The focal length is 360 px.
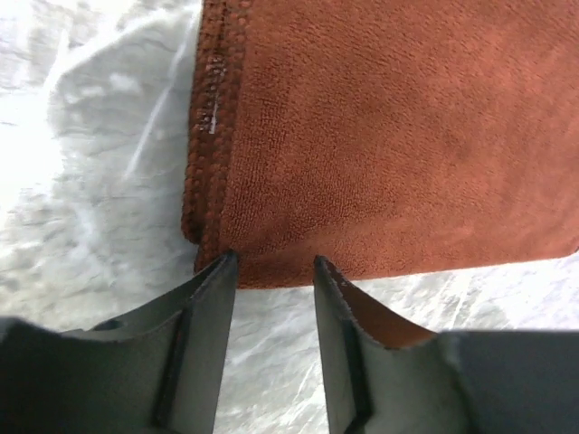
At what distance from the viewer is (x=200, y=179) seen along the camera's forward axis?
131 millimetres

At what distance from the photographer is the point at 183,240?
141 millimetres

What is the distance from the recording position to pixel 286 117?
0.135 metres

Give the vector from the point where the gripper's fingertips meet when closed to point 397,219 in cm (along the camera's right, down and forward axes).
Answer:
(6.2, -1.8, 3.3)

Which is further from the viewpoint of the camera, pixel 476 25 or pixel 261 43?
pixel 476 25

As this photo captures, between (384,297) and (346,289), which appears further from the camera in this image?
(384,297)

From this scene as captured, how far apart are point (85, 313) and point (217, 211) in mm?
65

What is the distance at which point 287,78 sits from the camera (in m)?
0.129

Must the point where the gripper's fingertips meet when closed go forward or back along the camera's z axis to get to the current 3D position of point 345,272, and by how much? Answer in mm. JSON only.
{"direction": "forward", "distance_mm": 34}

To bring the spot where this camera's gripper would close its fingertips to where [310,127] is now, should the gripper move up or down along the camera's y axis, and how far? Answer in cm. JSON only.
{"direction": "up", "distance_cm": 5.4}

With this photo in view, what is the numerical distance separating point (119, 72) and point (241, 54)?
3.9 centimetres

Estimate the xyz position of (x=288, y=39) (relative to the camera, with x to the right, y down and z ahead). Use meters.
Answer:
(0.000, -0.063, 0.124)

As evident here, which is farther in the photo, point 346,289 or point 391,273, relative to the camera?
point 391,273

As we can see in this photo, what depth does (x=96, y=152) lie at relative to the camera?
0.115 meters

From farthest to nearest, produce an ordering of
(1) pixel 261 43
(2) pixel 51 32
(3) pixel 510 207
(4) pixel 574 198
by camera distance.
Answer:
(4) pixel 574 198, (3) pixel 510 207, (1) pixel 261 43, (2) pixel 51 32

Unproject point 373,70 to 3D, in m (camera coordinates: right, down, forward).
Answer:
(0.034, -0.060, 0.142)

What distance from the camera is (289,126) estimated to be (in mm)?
137

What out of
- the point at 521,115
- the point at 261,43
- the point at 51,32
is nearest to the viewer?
the point at 51,32

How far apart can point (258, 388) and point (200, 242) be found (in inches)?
4.11

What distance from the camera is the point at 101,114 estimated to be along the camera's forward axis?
11.2cm

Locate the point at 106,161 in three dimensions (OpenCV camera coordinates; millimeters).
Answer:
(-61, -19, 118)

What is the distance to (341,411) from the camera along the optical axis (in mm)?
73

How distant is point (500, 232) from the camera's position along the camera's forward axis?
8.96 inches

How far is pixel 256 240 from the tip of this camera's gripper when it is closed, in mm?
12

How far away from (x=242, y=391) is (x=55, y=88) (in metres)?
0.167

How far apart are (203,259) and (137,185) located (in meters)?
0.038
